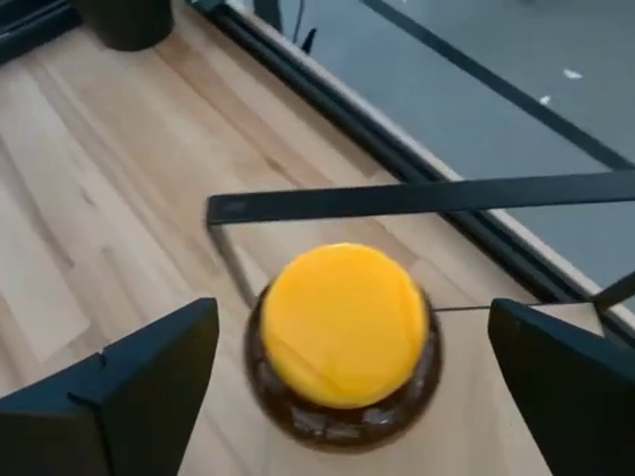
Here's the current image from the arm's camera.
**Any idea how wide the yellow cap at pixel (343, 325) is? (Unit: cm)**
4.4

